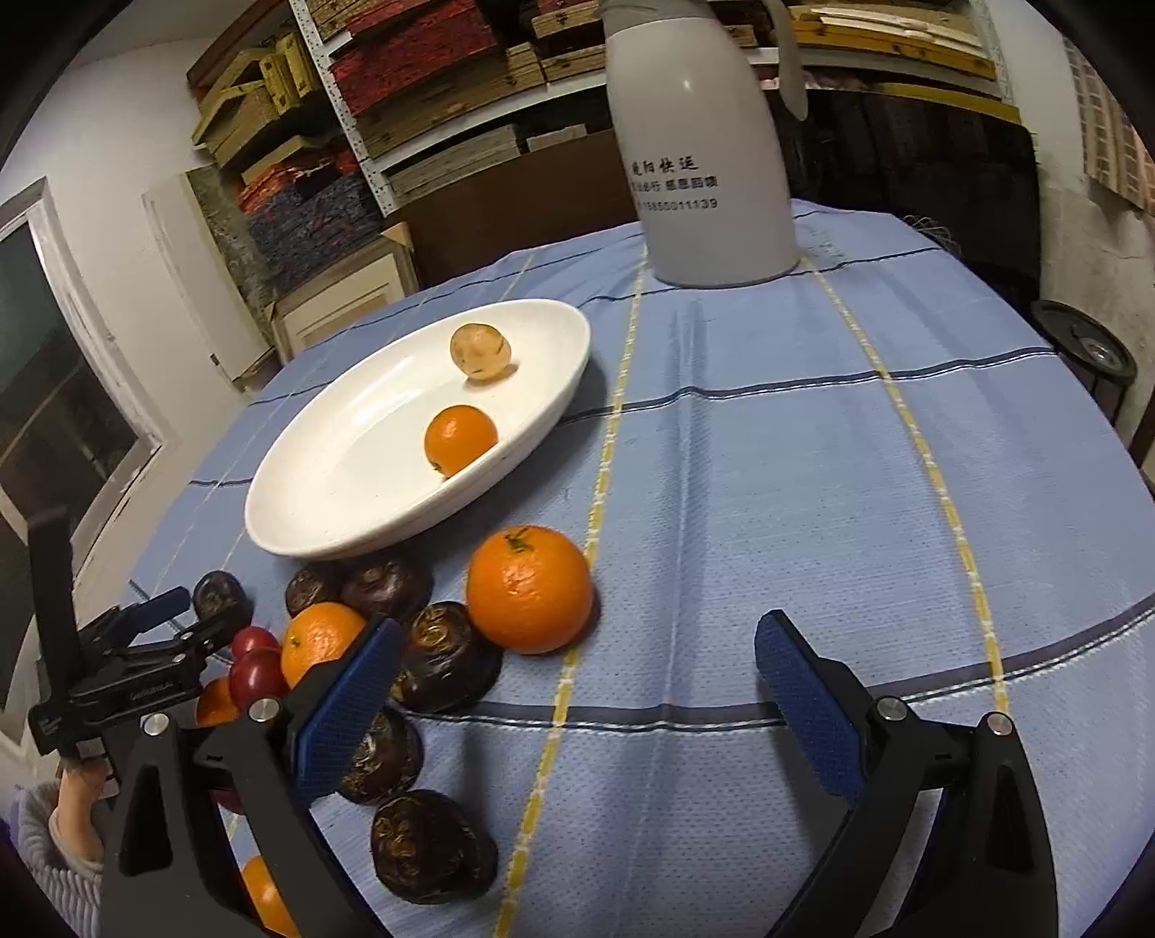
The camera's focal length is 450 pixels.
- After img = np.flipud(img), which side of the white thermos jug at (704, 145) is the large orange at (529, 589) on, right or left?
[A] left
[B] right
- [A] left
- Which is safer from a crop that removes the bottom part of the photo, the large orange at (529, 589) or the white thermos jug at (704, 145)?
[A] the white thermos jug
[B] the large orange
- [A] the white thermos jug
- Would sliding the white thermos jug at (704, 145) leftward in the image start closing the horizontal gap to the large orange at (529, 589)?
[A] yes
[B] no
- [A] yes
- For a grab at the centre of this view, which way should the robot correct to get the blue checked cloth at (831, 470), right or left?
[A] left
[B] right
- [B] right
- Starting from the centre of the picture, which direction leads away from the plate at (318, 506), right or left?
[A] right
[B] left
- [A] right
